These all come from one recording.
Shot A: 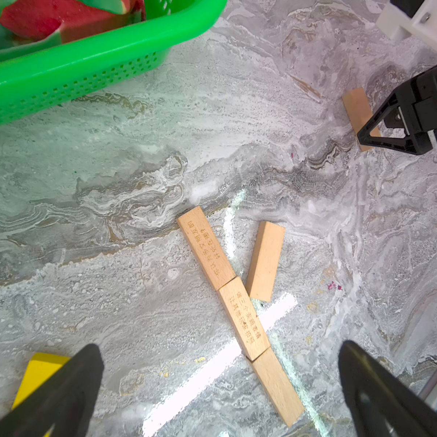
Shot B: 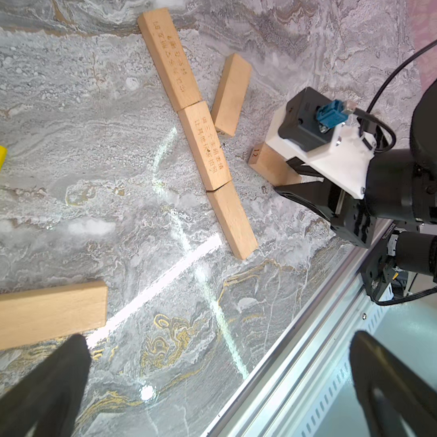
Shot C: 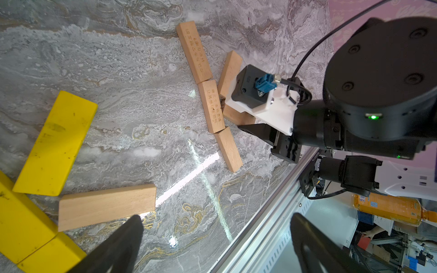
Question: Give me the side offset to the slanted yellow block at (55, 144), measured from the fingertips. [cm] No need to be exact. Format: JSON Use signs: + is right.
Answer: {"right_cm": -15}

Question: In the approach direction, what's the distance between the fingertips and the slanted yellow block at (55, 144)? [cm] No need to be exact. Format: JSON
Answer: {"answer_cm": 6}

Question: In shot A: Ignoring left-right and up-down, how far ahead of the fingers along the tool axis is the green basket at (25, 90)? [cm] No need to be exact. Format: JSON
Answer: {"answer_cm": 8}

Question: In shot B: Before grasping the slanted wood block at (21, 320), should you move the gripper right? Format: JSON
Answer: {"answer": false}

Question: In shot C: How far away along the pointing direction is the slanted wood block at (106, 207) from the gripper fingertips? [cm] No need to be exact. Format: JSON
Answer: {"answer_cm": 5}

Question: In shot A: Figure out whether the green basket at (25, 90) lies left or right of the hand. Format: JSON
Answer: {"answer": "left"}

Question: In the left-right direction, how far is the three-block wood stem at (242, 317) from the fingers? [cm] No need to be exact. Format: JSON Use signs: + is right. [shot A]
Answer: {"right_cm": 2}

